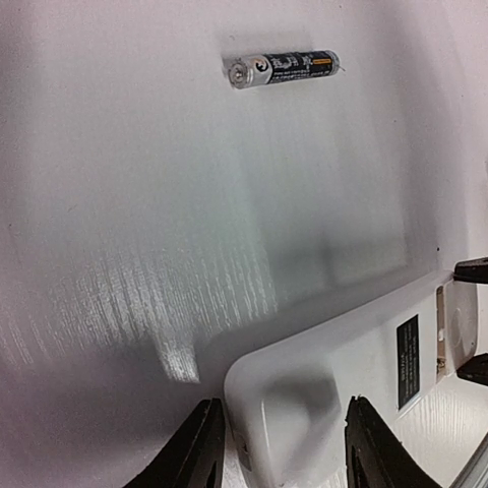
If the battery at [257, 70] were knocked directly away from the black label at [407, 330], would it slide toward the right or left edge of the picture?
left
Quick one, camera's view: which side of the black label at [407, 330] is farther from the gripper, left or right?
right
